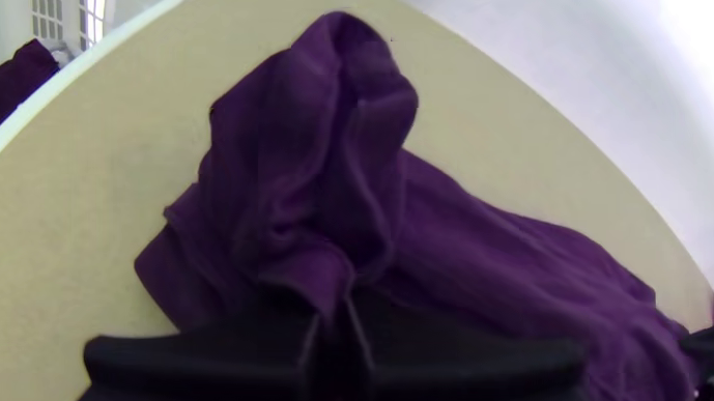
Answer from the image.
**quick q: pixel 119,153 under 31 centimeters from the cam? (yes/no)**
Yes

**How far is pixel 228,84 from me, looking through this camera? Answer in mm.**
About 194 millimeters

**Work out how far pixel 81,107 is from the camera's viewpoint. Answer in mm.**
About 148 millimeters

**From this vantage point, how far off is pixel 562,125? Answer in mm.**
About 353 millimeters

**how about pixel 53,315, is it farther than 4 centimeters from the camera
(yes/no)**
Yes

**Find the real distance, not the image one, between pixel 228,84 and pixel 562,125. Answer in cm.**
About 34.9 centimeters

